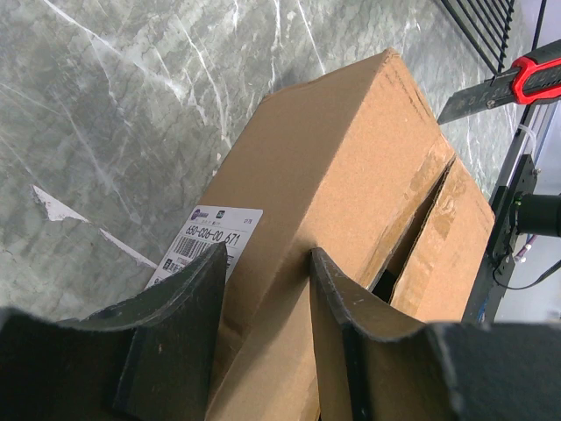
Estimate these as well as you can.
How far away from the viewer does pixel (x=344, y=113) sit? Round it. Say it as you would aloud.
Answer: Sixteen centimetres.
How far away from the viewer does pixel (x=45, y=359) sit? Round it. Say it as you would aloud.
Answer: Four centimetres.
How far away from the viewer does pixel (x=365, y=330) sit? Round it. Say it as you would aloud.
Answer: Six centimetres.
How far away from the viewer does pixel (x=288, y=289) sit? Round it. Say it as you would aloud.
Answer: Fourteen centimetres.
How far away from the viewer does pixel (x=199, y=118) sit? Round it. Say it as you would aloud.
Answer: Twenty-two centimetres.
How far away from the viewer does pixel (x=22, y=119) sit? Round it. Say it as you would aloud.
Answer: Sixteen centimetres.
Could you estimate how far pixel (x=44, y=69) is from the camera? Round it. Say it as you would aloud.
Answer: Sixteen centimetres.
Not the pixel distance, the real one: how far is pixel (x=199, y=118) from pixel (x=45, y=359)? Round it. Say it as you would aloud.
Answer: Nineteen centimetres.
